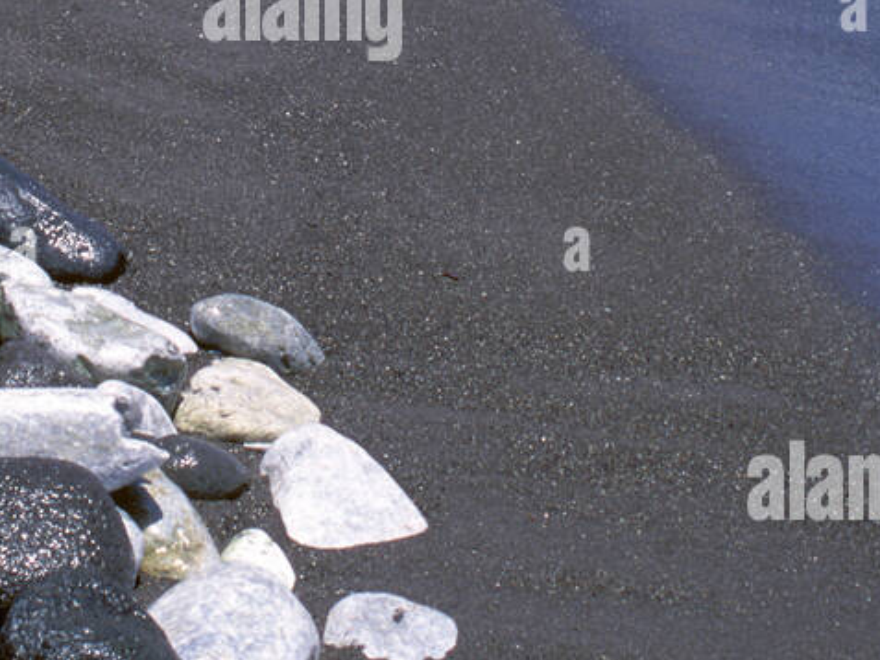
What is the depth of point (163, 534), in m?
3.203
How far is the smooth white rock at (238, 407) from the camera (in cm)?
370.1
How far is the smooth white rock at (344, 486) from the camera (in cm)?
346.5
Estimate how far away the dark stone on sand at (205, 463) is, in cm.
345.9
